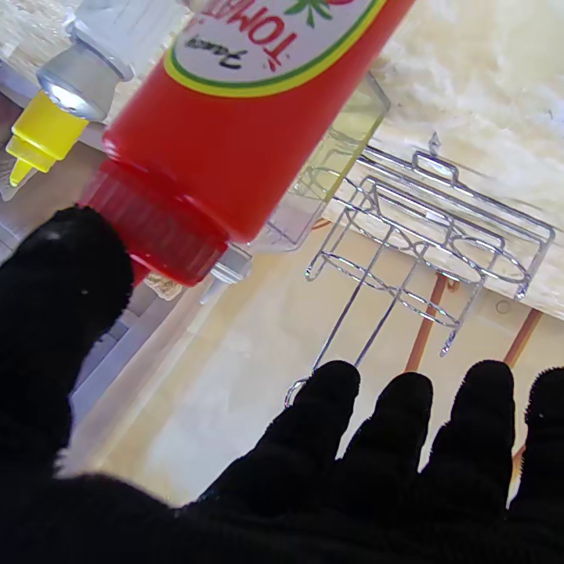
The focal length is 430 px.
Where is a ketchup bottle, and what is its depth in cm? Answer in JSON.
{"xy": [215, 134], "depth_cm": 9.2}
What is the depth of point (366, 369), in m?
0.475
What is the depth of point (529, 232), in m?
0.274
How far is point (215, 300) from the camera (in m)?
0.534
